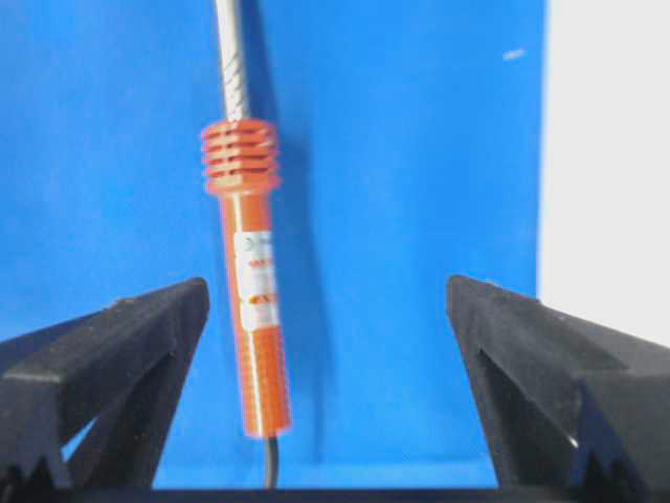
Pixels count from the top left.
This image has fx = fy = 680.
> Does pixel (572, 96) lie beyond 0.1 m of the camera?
yes
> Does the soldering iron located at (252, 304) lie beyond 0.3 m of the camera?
no
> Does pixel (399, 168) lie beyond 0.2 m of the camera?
yes
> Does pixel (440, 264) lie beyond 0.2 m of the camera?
yes
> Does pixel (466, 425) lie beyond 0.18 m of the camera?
yes
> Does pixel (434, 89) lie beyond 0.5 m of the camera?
no
